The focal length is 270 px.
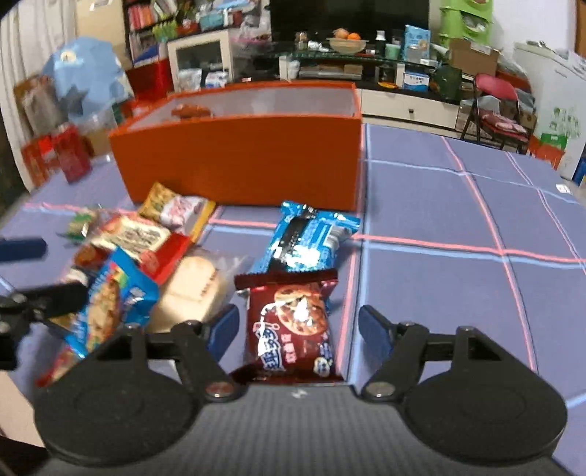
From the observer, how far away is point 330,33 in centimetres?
129.6

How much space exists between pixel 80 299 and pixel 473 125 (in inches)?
62.92

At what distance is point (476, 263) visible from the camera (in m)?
0.222

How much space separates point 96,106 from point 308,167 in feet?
4.576

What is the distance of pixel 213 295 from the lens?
19.2 cm

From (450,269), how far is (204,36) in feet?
6.040

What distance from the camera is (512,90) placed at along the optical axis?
957mm

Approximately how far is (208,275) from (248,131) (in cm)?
13.0

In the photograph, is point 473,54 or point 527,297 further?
point 473,54

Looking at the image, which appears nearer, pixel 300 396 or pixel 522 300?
pixel 300 396

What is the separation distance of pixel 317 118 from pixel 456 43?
1637 mm

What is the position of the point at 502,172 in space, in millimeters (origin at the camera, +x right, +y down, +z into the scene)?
(336, -118, 357)

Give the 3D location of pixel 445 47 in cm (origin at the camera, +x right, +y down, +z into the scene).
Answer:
(90.4, -123.5, 121.6)

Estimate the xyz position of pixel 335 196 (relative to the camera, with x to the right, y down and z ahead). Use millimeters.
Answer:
(32, -46, 266)

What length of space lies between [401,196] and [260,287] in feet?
0.745

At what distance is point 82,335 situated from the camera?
0.141 metres

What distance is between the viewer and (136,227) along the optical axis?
8.55 inches

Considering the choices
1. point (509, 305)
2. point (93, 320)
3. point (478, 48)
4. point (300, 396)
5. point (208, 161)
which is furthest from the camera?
point (478, 48)

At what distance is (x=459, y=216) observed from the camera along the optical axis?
27.4 centimetres

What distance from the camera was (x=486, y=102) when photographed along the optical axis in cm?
109.7

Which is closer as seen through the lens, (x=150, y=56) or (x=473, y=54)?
(x=473, y=54)

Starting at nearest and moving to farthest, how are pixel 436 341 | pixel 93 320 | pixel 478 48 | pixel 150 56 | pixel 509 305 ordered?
pixel 436 341
pixel 93 320
pixel 509 305
pixel 478 48
pixel 150 56

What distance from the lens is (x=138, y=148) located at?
0.248m
